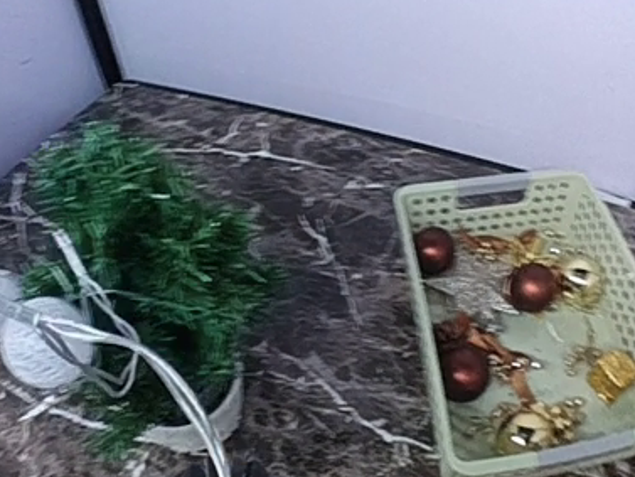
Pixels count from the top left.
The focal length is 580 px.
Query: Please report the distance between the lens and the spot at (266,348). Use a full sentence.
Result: In this image, the depth of the spot at (266,348) is roughly 55.0 cm.
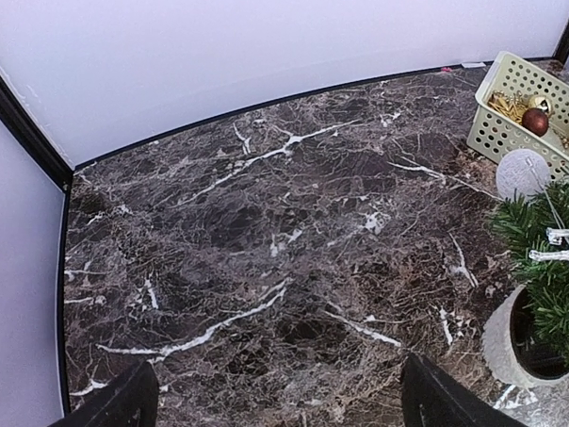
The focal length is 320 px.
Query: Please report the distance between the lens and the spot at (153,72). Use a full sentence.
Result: In this image, the depth of the spot at (153,72) is roughly 41.1 cm.
